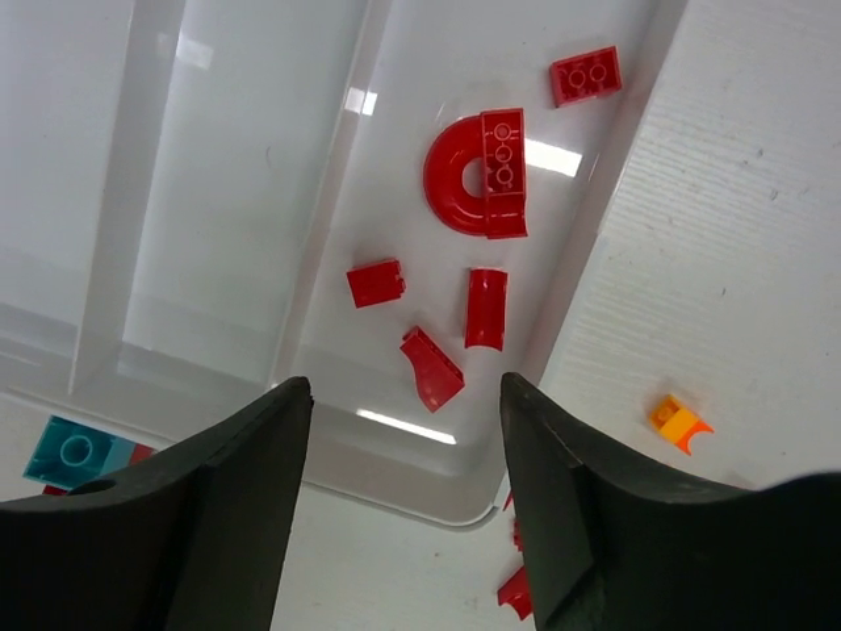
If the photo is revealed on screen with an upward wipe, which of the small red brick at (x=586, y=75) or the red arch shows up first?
the red arch
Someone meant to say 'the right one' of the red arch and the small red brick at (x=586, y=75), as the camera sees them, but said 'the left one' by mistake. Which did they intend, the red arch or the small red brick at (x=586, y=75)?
the small red brick
